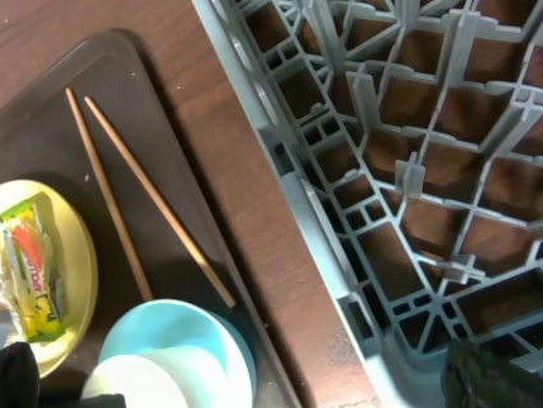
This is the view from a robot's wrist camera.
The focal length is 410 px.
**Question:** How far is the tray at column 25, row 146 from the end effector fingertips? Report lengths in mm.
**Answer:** 394

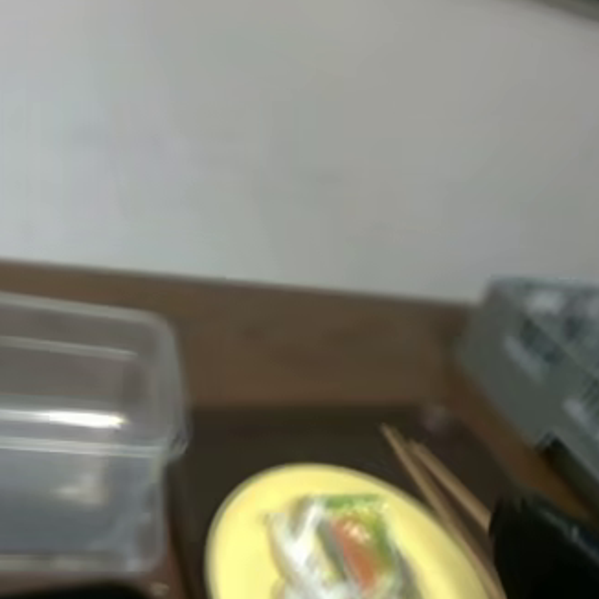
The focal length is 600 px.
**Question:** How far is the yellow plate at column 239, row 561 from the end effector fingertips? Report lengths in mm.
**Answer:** 309

